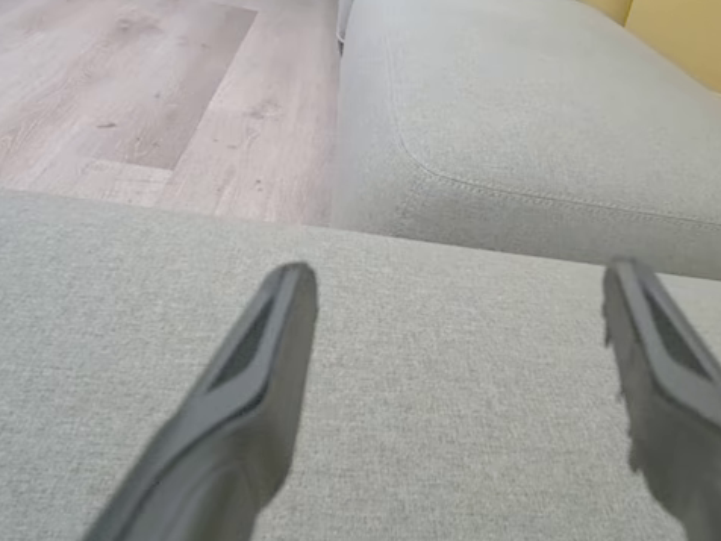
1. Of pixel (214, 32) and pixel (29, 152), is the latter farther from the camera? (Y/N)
N
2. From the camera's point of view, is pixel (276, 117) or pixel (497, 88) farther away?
pixel (276, 117)
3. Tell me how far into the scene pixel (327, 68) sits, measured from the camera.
195 cm
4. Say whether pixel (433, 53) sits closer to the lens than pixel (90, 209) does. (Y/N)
N
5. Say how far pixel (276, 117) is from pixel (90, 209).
119 cm
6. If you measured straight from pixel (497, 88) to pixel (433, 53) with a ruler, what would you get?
14 cm
